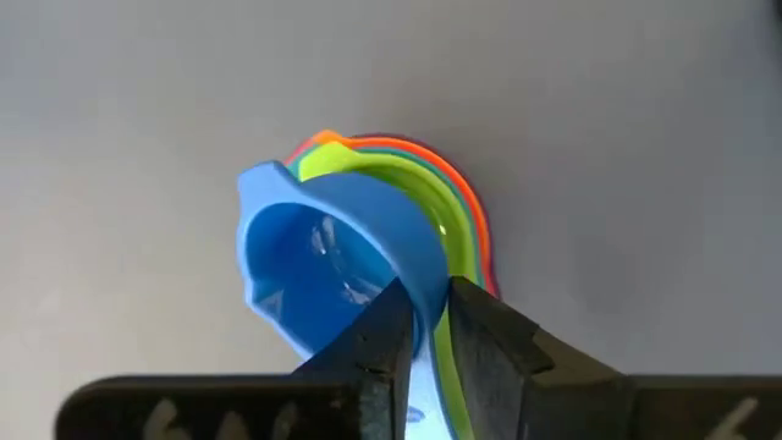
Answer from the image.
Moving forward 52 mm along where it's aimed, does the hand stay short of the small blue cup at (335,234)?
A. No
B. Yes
A.
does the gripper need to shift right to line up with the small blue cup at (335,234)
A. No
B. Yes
A.
